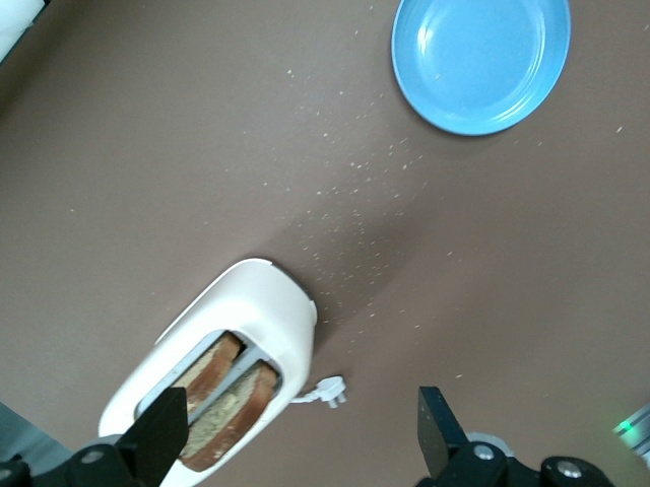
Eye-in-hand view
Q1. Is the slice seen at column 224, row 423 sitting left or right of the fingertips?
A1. Left

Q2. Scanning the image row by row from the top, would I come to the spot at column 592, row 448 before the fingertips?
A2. No

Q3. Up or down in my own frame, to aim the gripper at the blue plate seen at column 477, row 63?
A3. Up

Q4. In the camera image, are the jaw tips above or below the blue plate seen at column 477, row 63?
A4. Below

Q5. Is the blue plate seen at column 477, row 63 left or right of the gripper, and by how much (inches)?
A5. 7.2 inches to the right

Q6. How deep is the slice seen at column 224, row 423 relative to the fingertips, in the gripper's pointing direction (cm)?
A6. Approx. 15.3 centimeters

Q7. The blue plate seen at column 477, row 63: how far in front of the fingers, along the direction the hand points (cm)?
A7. Approx. 31.5 centimeters

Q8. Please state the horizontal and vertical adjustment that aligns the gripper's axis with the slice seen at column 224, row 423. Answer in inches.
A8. 3.0 inches to the left / 3.9 inches down

